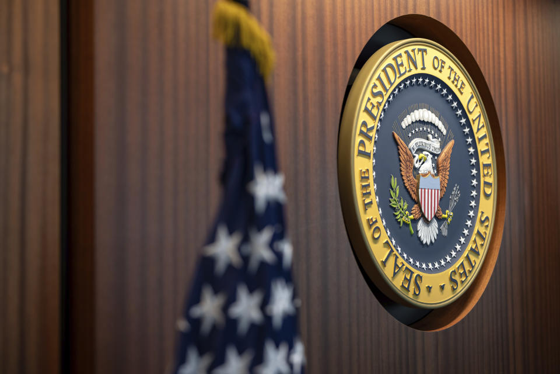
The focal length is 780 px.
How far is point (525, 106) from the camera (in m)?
2.150
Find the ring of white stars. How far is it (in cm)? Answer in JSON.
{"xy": [433, 132], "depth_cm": 181.1}
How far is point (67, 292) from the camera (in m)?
1.315
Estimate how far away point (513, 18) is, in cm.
211.4
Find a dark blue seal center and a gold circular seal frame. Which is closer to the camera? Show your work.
Dark blue seal center: at (428, 142), depth ≈ 179.3 cm
Gold circular seal frame: at (361, 176), depth ≈ 160.8 cm
Depths: 160.8 < 179.3
Answer: gold circular seal frame
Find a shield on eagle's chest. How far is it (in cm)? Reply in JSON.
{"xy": [429, 196], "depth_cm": 177.3}
